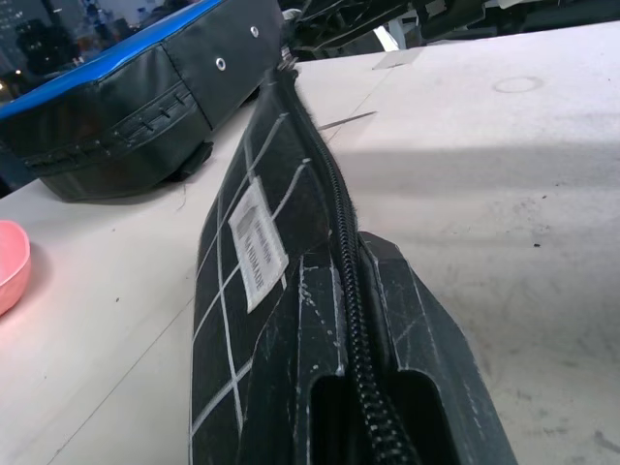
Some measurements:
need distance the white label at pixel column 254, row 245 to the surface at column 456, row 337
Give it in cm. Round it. 9 cm.
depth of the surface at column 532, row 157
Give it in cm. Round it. 28 cm.
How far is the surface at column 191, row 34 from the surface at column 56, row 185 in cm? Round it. 21 cm.
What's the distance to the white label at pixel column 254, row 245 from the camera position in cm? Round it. 14 cm.
